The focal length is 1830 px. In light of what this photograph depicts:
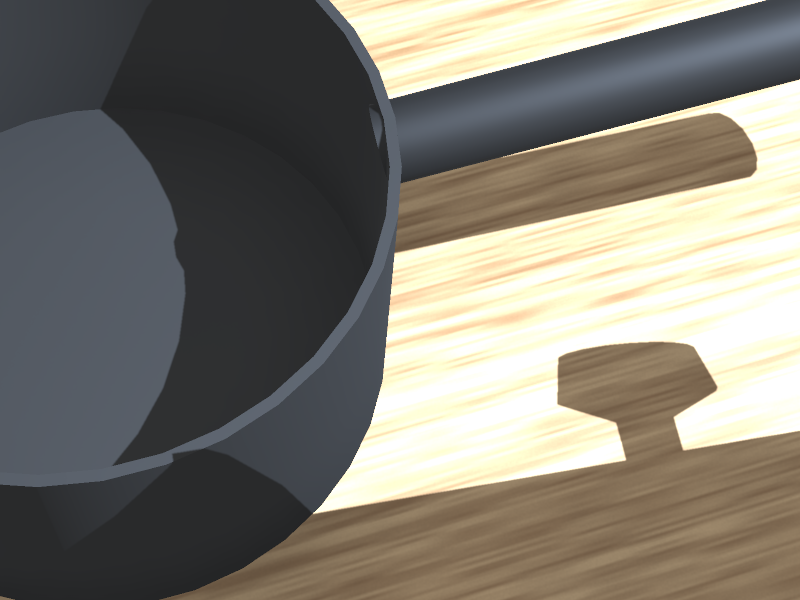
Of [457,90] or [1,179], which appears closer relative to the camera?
[457,90]

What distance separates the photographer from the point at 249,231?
1.819 ft

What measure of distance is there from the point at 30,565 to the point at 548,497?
14.6 cm

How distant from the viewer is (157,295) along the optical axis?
0.544 m

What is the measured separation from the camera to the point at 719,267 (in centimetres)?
55.7

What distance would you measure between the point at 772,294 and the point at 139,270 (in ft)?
0.625

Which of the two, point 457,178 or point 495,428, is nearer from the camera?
point 495,428

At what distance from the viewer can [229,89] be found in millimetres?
552

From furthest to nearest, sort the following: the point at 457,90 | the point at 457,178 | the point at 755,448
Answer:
the point at 457,178 > the point at 755,448 > the point at 457,90

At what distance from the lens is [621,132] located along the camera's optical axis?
0.579 metres

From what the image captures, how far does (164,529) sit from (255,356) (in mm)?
89

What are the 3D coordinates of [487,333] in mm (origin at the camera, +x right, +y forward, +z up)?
(26, 545, -10)

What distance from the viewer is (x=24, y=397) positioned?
52.7cm

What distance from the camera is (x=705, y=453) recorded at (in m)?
0.528

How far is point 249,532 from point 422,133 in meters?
0.116

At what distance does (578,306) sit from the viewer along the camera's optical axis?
55.0 centimetres

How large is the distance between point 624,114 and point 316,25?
0.287ft

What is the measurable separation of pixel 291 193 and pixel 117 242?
2.16 inches

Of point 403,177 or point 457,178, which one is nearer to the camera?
point 403,177

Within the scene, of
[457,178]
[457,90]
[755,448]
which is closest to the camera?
[457,90]

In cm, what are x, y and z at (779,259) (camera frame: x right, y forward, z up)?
(11.6, 55.9, 1.2)

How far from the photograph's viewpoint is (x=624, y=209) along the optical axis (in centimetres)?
56.6

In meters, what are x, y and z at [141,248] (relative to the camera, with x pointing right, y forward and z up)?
(-0.078, 0.551, 0.015)
